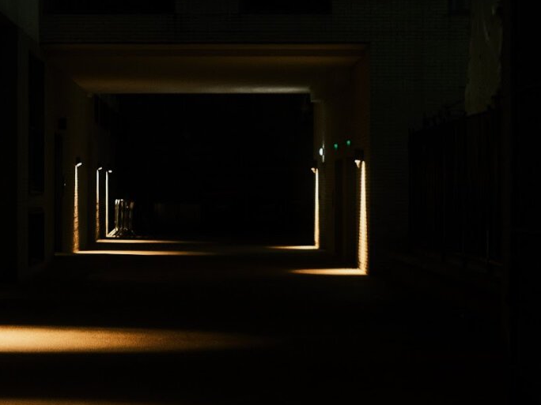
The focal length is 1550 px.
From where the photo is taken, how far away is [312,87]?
39179 millimetres

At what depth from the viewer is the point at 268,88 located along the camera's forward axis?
40841 millimetres

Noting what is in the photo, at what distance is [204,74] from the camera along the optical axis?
36625 millimetres

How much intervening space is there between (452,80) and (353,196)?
4.39 meters

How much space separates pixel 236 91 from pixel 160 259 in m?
10.4

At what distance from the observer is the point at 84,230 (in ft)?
131

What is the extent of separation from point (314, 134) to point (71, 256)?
14.5 metres

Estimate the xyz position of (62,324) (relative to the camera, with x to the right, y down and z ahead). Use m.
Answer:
(-2.36, 1.38, 17.42)

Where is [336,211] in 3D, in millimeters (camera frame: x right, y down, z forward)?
(1509, 221, 35792)

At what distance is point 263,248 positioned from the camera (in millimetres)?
41665

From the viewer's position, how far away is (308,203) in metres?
58.5

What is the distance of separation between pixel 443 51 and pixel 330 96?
909cm

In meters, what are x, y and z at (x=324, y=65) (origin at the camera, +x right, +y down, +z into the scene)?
(1.15, -2.95, 33.54)

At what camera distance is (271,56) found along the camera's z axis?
31617 millimetres

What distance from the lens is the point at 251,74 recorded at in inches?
1427

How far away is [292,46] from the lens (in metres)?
29.6
